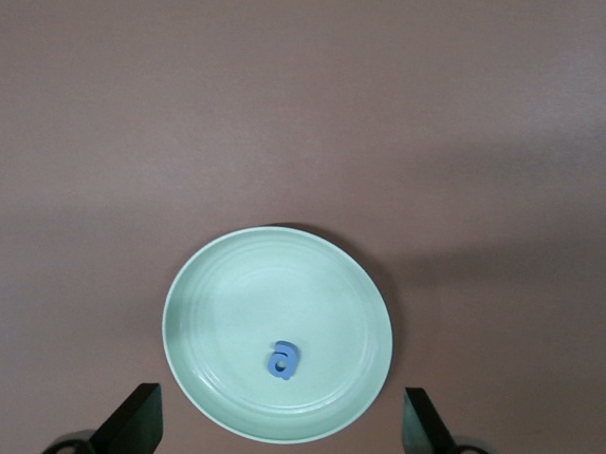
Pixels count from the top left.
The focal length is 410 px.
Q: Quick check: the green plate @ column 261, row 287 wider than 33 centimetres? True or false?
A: False.
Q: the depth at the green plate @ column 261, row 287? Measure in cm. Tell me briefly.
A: Close to 36.5 centimetres.
